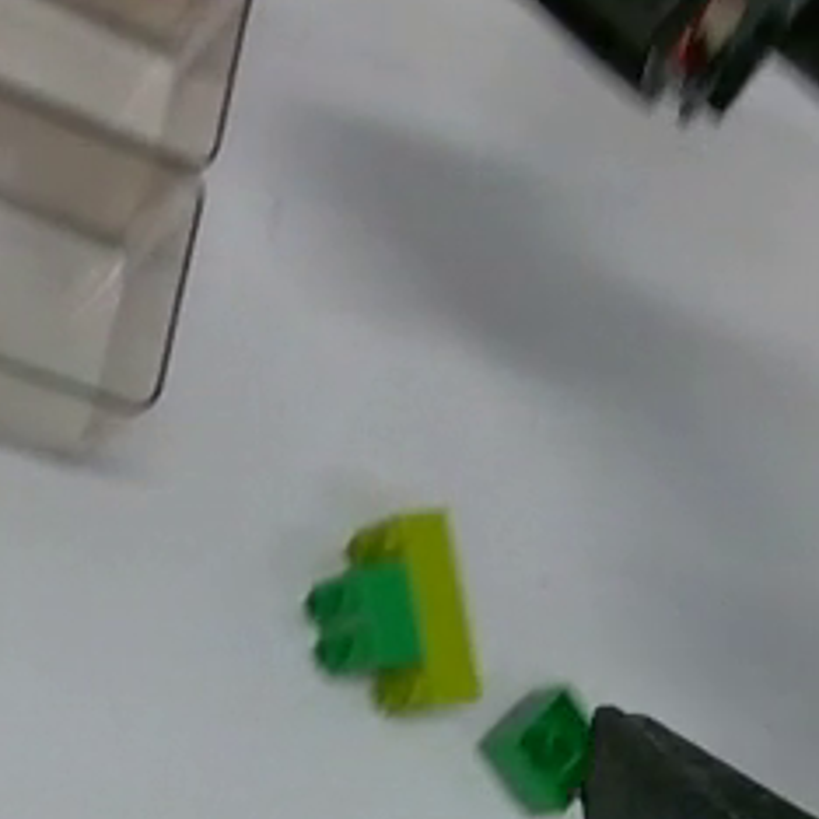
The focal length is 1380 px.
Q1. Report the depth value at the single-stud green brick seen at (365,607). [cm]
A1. 43.1 cm.

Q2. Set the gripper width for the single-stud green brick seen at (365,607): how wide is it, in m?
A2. 0.033 m.

